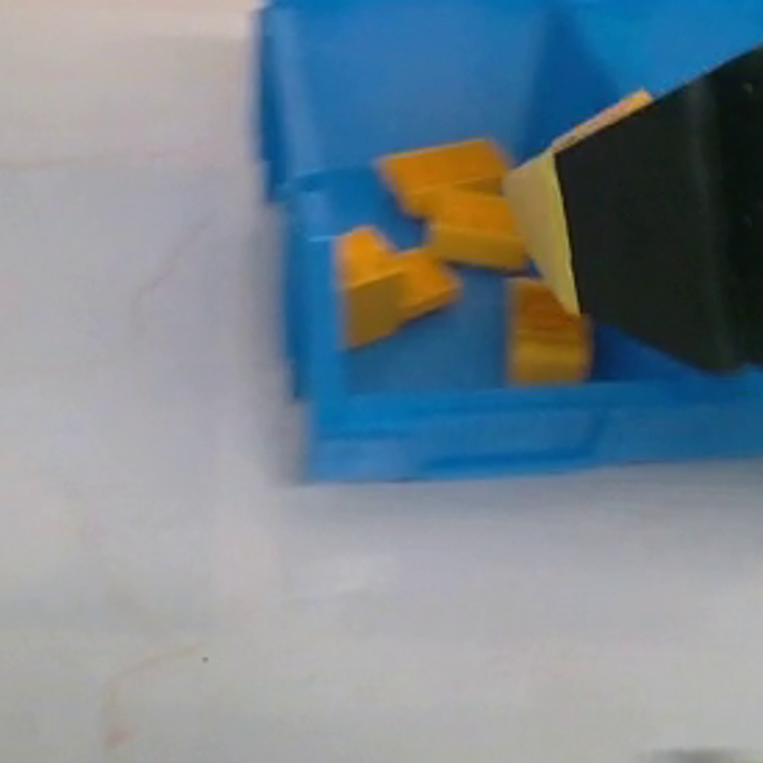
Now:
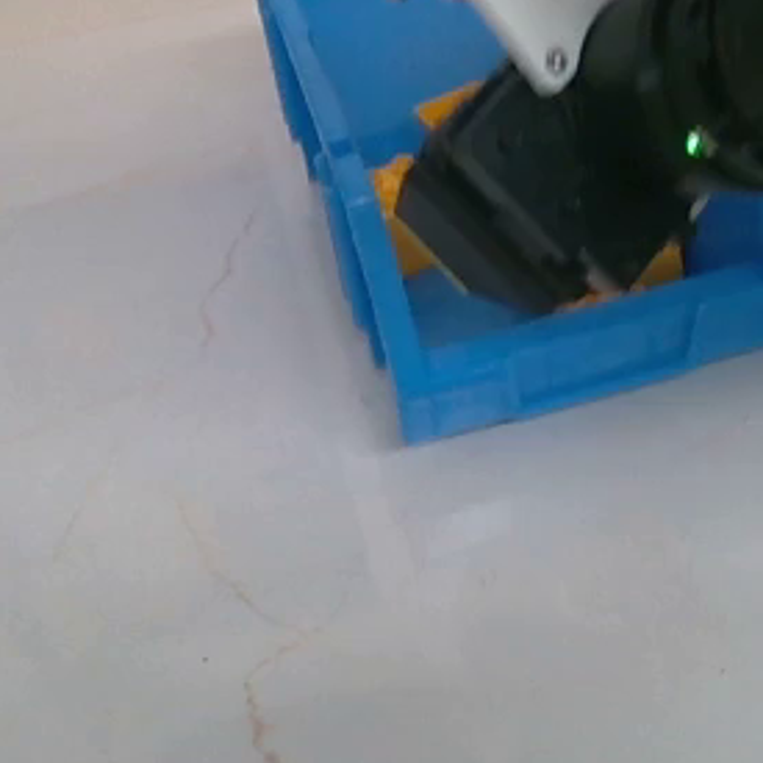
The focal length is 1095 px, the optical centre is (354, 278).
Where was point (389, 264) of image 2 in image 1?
[333, 304]
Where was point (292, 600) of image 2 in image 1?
[167, 613]
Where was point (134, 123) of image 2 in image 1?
[98, 105]
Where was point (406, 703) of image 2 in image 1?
[261, 737]
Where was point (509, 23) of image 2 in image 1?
moved
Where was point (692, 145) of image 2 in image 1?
moved
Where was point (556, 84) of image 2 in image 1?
moved
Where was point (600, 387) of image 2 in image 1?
[508, 467]
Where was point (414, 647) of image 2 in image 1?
[279, 684]
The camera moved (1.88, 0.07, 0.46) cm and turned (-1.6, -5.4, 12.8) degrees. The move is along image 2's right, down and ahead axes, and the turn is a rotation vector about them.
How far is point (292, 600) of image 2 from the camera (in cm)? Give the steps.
Same point in image 1: (167, 613)
Lens distortion: small
With the camera's turn undone = (167, 613) rotated by (1.6, 5.4, -12.8) degrees = (346, 599)
Shift in x = 346 - 292 = 54 px
Pixels from centre = 346 - 354 = -8 px
Depth = (focal length * move right - pixels from centre * move ahead) / shift = (1095 * 1.88 - (-8) * 0.46) / 54 = (2058.6 - (-3.68)) / 54 = 2062.28 / 54 = 38.2 cm
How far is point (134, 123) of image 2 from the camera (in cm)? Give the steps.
Same point in image 1: (98, 105)
Lens distortion: small
With the camera's turn undone = (98, 105) rotated by (1.6, 5.4, -12.8) degrees = (169, 126)
Shift in x = 169 - 134 = 35 px
Pixels from centre = 169 - 354 = -185 px
Depth = (focal length * move right - pixels from centre * move ahead) / shift = (1095 * 1.88 - (-185) * 0.46) / 35 = (2058.6 - (-85.1)) / 35 = 2143.7 / 35 = 61.2 cm
